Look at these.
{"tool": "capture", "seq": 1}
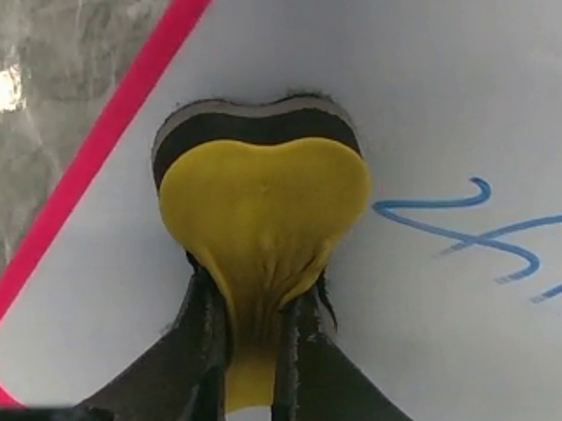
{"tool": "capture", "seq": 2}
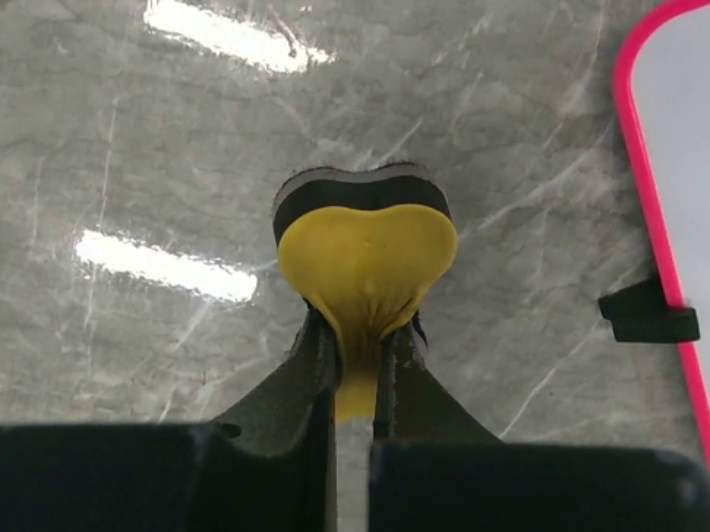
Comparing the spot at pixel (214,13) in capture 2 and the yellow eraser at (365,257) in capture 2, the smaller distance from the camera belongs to the yellow eraser at (365,257) in capture 2.
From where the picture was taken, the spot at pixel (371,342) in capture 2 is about 0.121 metres away.
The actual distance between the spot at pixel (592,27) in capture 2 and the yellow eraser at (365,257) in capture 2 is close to 0.153 metres.
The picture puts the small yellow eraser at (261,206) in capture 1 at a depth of 0.122 metres.
